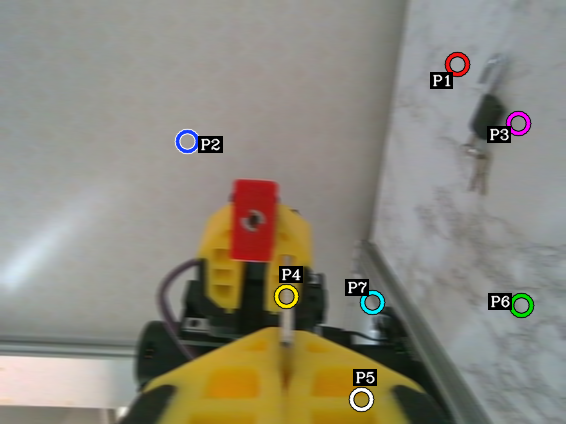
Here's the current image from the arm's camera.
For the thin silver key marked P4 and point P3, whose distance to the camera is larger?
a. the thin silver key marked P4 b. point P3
b.
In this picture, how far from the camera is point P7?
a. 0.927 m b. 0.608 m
b.
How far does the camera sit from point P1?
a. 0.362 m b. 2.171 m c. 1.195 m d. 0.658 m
a.
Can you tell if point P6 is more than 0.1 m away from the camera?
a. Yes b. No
a.
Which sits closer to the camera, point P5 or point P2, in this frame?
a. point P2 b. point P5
b.
